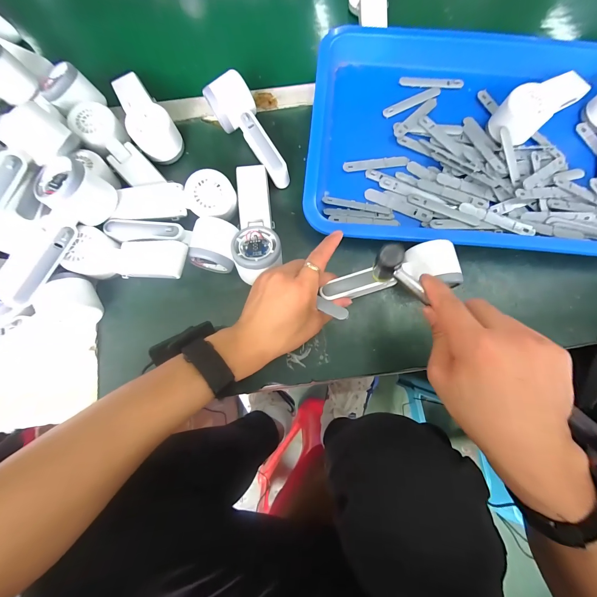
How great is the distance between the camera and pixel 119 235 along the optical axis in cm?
33.7

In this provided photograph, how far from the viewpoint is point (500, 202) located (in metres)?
0.36

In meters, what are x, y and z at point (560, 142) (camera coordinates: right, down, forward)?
(0.401, -0.239, 0.403)

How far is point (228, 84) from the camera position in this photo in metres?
0.35

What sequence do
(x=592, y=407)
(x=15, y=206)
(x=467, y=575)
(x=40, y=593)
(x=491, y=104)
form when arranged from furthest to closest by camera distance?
(x=491, y=104), (x=592, y=407), (x=15, y=206), (x=467, y=575), (x=40, y=593)

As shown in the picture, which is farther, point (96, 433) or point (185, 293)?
point (185, 293)

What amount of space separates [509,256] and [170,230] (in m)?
0.44

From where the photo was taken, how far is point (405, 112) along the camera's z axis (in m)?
0.40

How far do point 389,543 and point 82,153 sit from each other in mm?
575

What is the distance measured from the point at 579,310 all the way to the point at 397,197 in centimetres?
27.0

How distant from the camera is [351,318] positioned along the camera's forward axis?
345mm

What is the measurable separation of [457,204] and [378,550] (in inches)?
16.32

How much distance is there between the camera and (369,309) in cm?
34.6

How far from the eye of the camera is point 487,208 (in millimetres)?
348

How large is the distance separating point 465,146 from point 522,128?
81 mm

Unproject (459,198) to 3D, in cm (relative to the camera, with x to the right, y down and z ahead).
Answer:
(21.6, -13.5, 35.4)

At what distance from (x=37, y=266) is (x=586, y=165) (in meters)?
0.72

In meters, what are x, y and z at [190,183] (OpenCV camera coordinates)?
(-0.131, -0.140, 0.320)

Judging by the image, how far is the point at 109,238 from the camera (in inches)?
13.03

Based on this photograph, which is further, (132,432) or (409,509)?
(409,509)

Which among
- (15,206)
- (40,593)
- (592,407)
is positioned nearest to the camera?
(40,593)

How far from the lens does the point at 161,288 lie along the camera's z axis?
0.36 metres

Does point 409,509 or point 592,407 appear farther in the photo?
point 592,407
